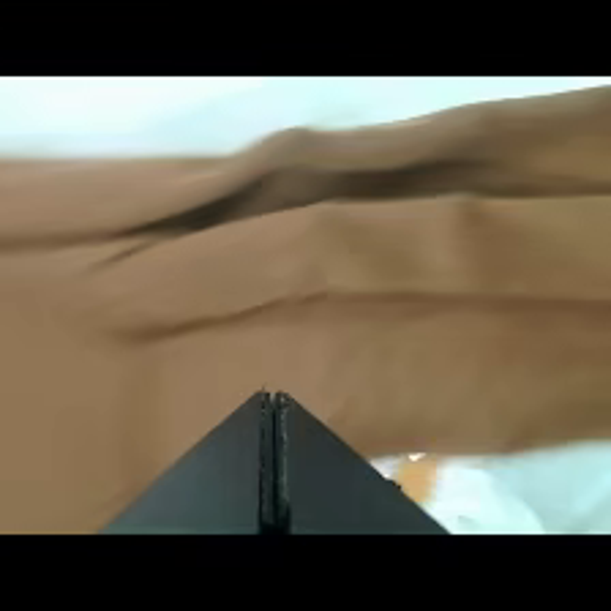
Which of these two is further from the camera: the surface at column 143, row 135, the surface at column 541, row 519? Answer in JSON.
Answer: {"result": "surface at column 541, row 519"}
How far does the surface at column 143, row 135 sit from the surface at column 435, row 497, in mm? Answer in JSON.
Answer: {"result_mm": 244}
Which is further off, the surface at column 435, row 497 or the surface at column 165, row 167? Answer in JSON.
Answer: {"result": "surface at column 435, row 497"}
Depth reading at the surface at column 17, row 137, in mm? Answer in JSON.
Answer: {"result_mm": 248}
